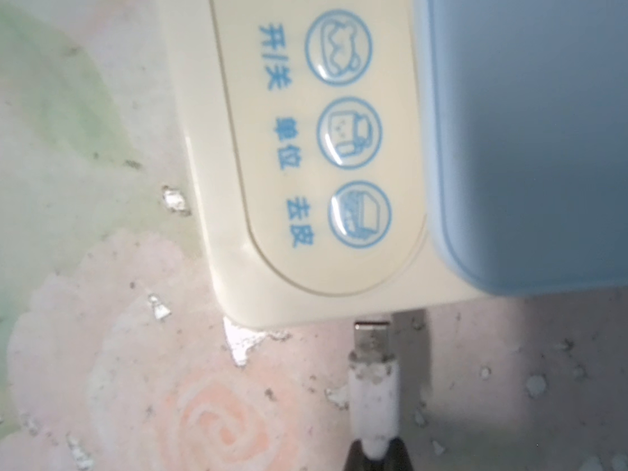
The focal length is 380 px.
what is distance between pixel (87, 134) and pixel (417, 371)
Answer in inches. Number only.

3.9

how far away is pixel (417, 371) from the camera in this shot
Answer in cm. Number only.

9.9

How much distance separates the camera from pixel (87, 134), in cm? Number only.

10.0

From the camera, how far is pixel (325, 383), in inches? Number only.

4.0

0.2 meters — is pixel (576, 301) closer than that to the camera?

Yes

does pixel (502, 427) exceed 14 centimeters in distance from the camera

No

